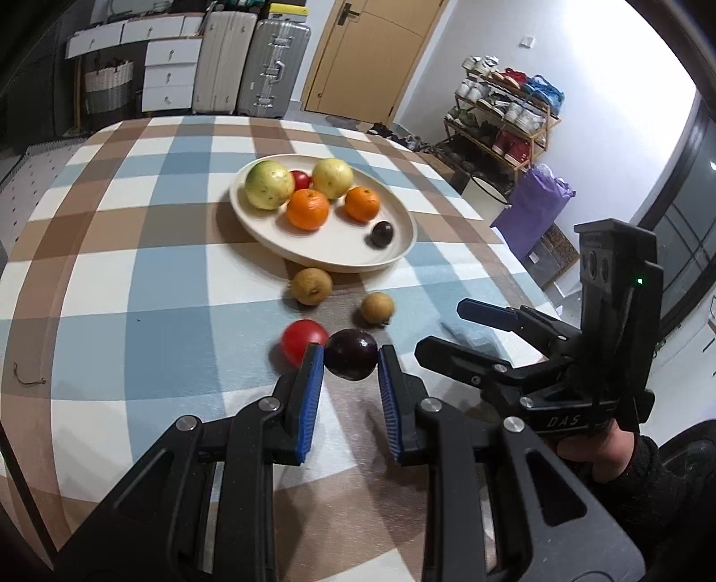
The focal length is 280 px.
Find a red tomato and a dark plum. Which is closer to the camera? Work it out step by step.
Red tomato: pixel (304, 332), depth ≈ 16.1 cm
Dark plum: pixel (351, 350), depth ≈ 11.9 cm
Comparison: 11.9 < 16.1
Closer to the camera: dark plum
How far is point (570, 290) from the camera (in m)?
1.253
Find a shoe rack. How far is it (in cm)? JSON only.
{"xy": [538, 140], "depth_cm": 115.3}
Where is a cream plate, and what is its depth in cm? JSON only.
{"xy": [339, 247], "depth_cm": 26.5}
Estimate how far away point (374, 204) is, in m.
0.287
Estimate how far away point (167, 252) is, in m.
0.193
